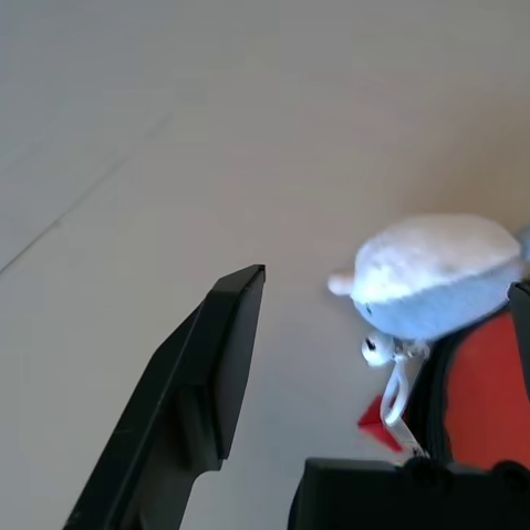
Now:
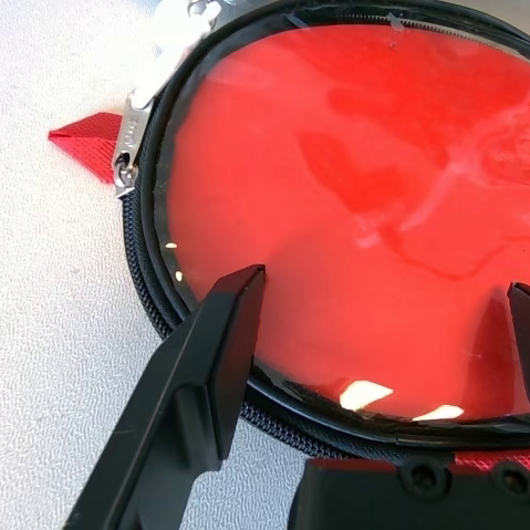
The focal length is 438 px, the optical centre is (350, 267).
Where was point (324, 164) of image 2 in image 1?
out of view
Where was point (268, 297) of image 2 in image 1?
out of view
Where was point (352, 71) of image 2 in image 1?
out of view
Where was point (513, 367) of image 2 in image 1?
out of view
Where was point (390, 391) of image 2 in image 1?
out of view
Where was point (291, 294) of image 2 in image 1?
out of view
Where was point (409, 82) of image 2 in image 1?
out of view
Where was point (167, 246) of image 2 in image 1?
hidden
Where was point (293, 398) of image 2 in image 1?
out of view
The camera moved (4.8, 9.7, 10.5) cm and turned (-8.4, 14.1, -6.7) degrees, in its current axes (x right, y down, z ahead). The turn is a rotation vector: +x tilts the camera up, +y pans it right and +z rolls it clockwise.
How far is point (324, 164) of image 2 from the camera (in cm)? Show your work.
Same point in image 1: out of view, so can't triangulate
Estimated depth ≈ 15.2 cm
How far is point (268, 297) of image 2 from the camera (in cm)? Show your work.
Same point in image 1: out of view, so can't triangulate
Estimated depth ≈ 13.2 cm
